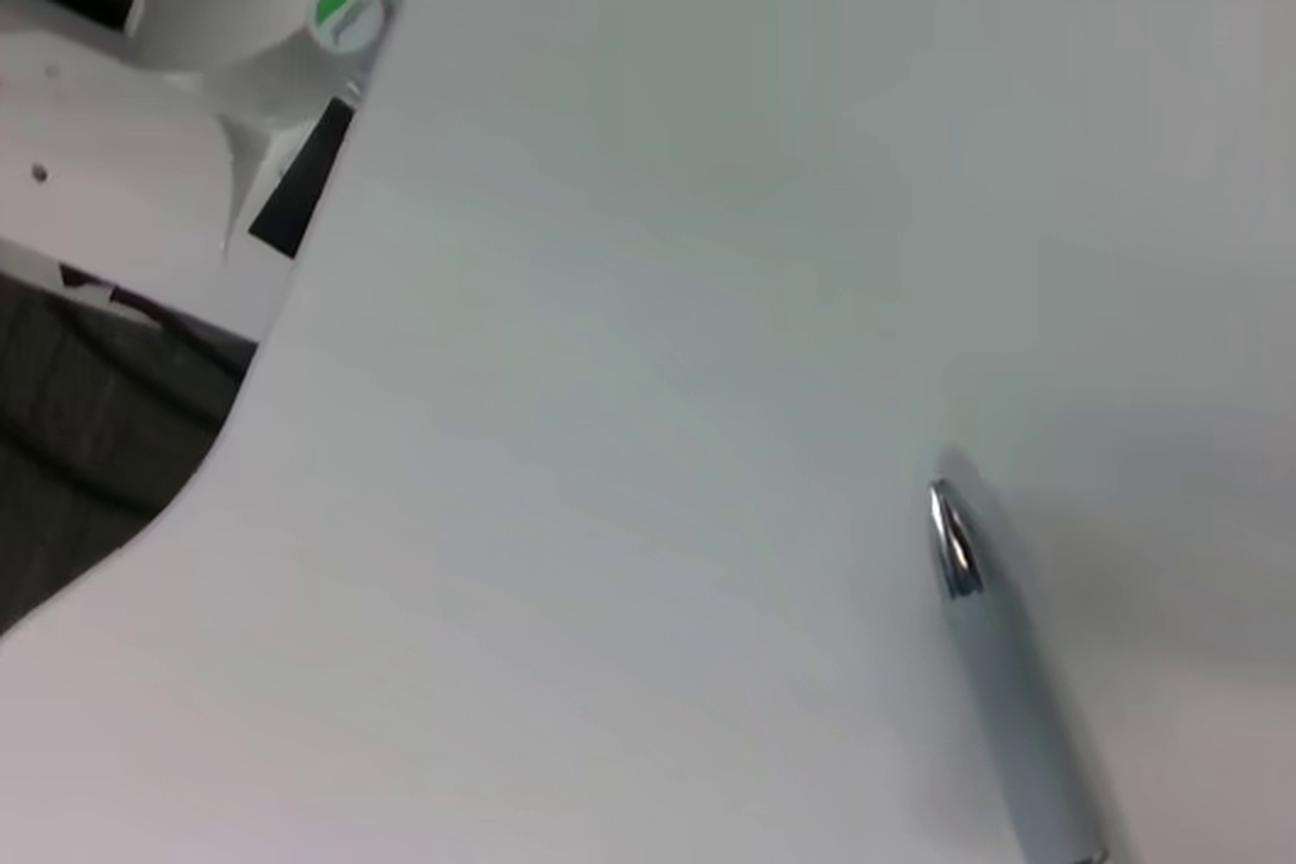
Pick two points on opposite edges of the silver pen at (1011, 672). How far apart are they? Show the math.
Physical span ≈ 1.1 cm
Endpoints: (971, 686), (1043, 663)
Span in the image = sqrt((1043 - 971)^2 + (686 - 663)^2) = 76 px
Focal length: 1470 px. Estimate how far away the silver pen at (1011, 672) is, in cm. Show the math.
Depth = focal length * physical span / span in the image = 1470 * 1.1 / 76 = 21.3 cm
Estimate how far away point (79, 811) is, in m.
0.227
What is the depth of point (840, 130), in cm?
22.6
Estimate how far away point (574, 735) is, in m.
0.222
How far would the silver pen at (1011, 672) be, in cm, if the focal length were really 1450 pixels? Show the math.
Depth = focal length * physical span / span in the image = 1450 * 1.1 / 76 = 21.0 cm
